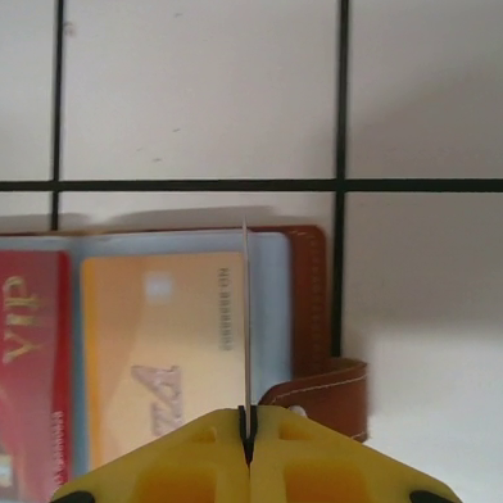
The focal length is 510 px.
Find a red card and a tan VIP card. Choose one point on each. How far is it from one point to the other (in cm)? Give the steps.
Red card: at (3, 300), depth ≈ 17.0 cm
Tan VIP card: at (163, 316), depth ≈ 15.7 cm
Gap across the image ≈ 5.6 cm
Depth gap = 17.0 − 15.7 = 1.3 cm
Distance = √(gap across the image² + depth gap²) = √(5.6² + 1.3²) = 5.7 cm
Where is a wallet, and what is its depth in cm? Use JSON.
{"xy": [54, 352], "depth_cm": 16.5}
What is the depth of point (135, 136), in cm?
17.3
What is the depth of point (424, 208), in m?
0.151
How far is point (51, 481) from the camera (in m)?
0.166
